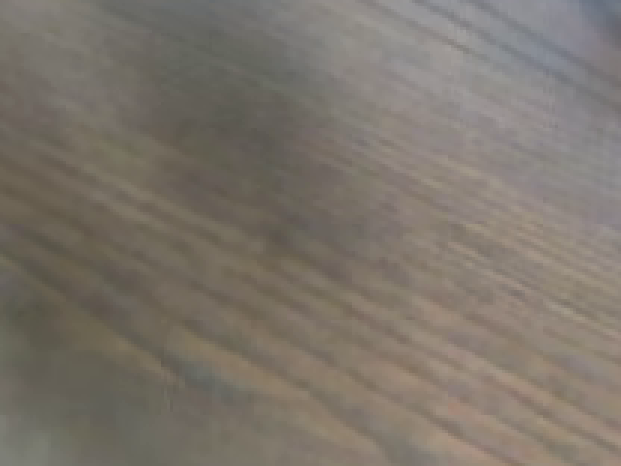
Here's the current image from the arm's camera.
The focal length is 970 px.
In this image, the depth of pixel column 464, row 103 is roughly 46.3 centimeters.
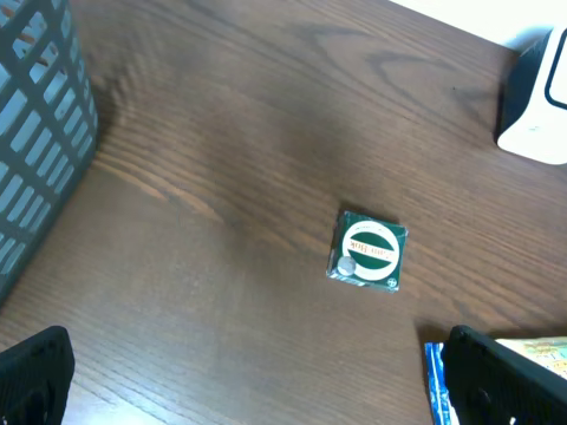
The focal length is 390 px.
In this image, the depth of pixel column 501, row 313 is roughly 39.9 centimeters.
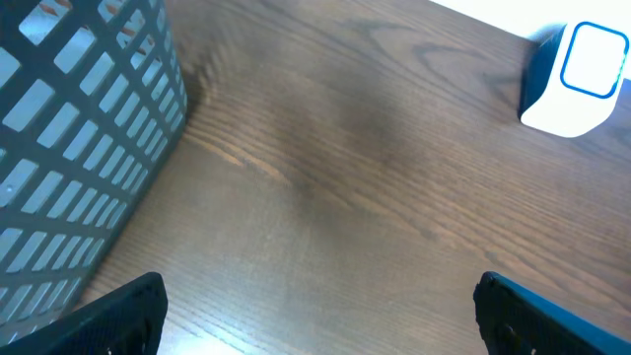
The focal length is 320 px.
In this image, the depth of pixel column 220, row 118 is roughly 39.3 centimeters.
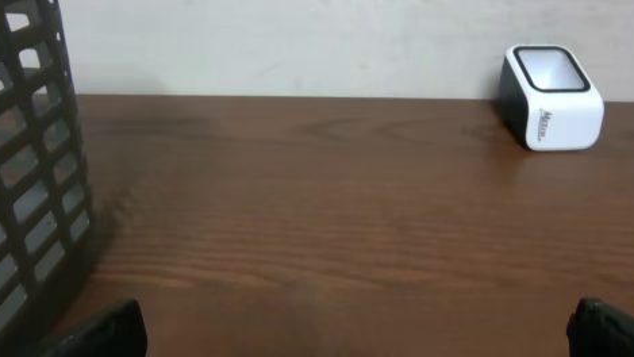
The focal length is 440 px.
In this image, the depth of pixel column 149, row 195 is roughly 43.2 centimeters.
